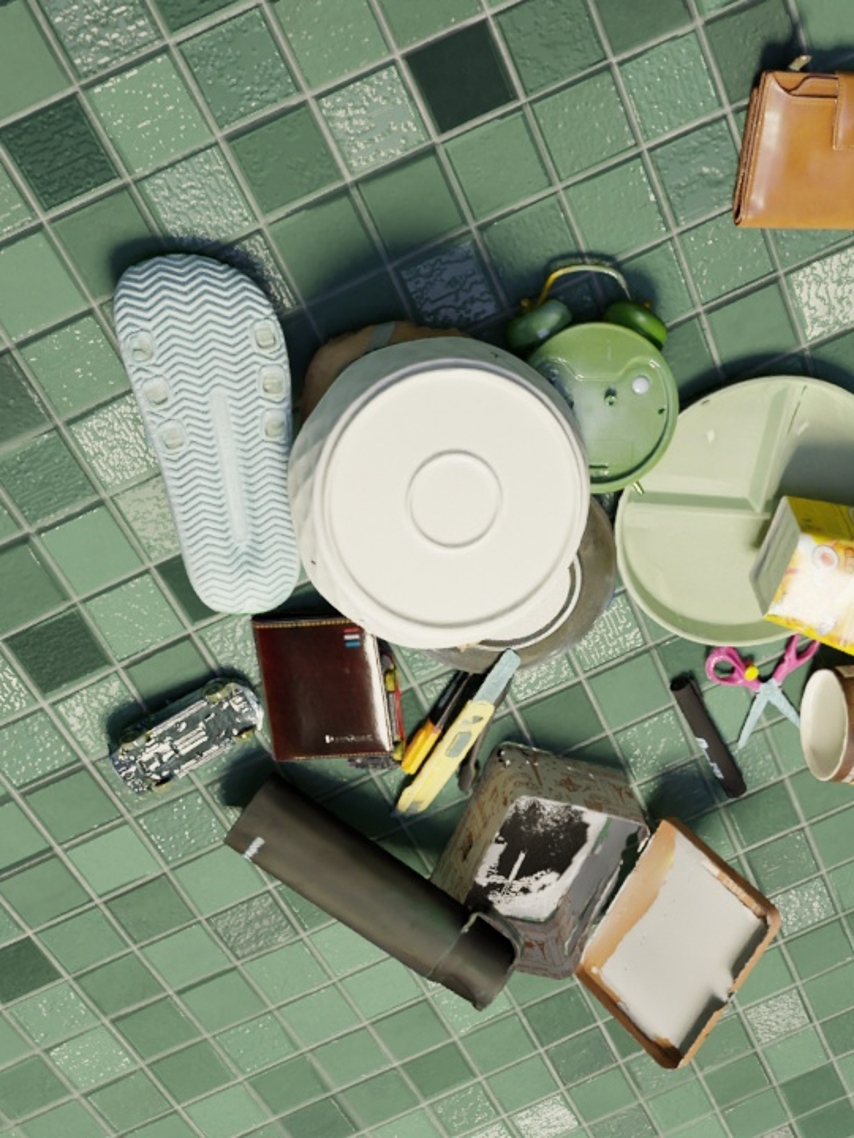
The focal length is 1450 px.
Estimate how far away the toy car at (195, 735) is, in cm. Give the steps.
Opposite edges: (117, 773), (256, 695)
Actual size ~ 12.2 cm
Apparent size = sqrt((256 - 117)**2 + (773 - 695)**2) = 159 px
Distance = focal length * actual size / apparent size = 1450 * 12.2 / 159 = 111.3 cm
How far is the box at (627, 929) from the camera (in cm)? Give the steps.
Opposite edges: (471, 795), (746, 979)
Actual size ~ 27.4 cm
Apparent size = sqrt((746 - 471)**2 + (979 - 795)**2) = 331 px
Distance = focal length * actual size / apparent size = 1450 * 27.4 / 331 = 120.0 cm
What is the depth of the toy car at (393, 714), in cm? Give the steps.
Opposite edges: (389, 646), (356, 769)
Actual size ~ 9.9 cm
Apparent size = sqrt((389 - 356)**2 + (769 - 646)**2) = 127 px
Distance = focal length * actual size / apparent size = 1450 * 9.9 / 127 = 113.0 cm
